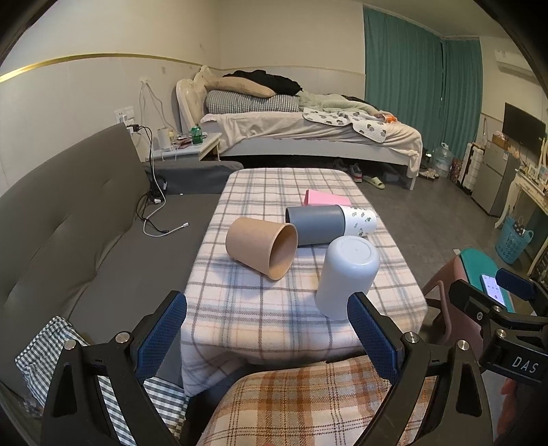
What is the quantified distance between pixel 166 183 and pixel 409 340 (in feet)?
3.784

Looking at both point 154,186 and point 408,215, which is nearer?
point 154,186

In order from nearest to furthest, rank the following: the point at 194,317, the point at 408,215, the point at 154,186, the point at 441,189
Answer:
the point at 194,317 → the point at 154,186 → the point at 408,215 → the point at 441,189

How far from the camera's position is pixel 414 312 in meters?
0.256

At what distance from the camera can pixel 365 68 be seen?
2131mm

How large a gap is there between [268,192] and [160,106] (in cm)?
126.7

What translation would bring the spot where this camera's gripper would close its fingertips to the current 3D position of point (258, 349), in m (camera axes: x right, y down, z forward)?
(-0.010, 0.114, 0.116)

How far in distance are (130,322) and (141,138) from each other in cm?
110.1

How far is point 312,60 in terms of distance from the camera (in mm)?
2168

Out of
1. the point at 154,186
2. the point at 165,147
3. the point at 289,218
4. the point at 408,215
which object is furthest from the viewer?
the point at 408,215

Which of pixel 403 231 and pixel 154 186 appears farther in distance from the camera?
pixel 403 231

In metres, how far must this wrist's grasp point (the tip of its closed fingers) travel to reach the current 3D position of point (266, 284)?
0.198

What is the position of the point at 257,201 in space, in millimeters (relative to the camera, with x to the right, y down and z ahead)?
(-21, -85, 529)

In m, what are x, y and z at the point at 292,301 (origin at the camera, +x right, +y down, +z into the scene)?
(0.039, 0.097, 0.298)

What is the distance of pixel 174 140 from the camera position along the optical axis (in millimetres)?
1299

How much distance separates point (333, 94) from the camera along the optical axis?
1.964m

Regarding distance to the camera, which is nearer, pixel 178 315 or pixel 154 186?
pixel 178 315

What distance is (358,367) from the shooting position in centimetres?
20.0

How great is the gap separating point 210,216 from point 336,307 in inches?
27.64

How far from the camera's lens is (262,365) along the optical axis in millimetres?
276

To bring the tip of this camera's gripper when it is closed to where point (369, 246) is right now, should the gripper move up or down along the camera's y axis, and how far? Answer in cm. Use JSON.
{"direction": "up", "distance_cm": 2.1}

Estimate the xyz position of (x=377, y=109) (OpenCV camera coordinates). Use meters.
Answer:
(1.211, -1.364, 1.755)

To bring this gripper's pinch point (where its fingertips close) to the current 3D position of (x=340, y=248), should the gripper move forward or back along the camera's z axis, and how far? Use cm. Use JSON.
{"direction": "forward", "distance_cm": 10.4}

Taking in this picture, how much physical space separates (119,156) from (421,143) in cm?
222.0

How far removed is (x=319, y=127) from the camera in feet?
4.839

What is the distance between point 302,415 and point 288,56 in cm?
336.5

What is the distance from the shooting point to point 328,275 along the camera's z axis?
0.238 m
